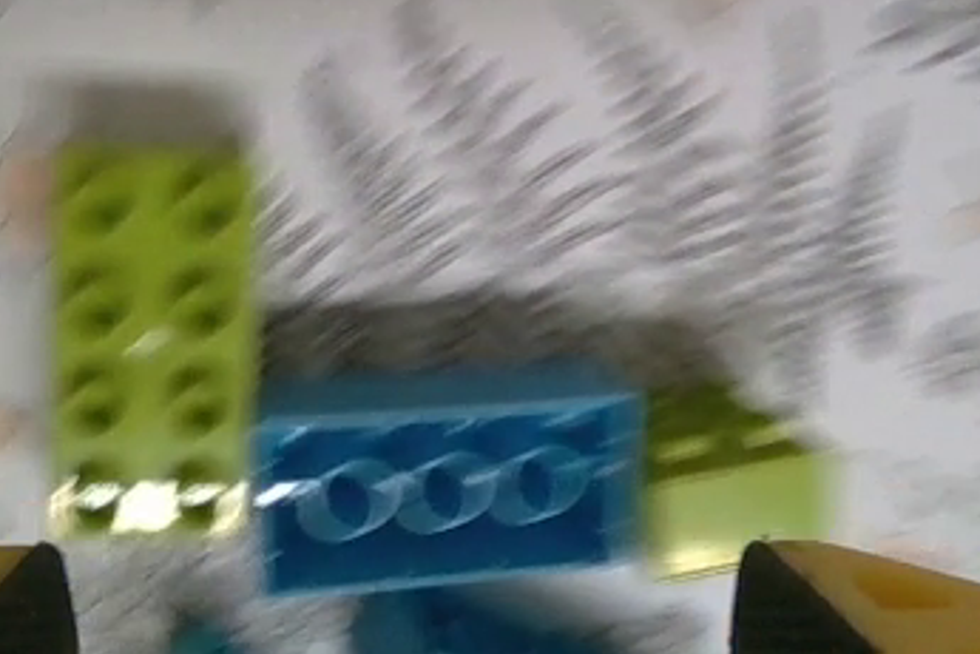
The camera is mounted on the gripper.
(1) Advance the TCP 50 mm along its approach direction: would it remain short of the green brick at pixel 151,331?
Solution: yep
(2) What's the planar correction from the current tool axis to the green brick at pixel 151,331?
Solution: 39 mm to the left and 24 mm down
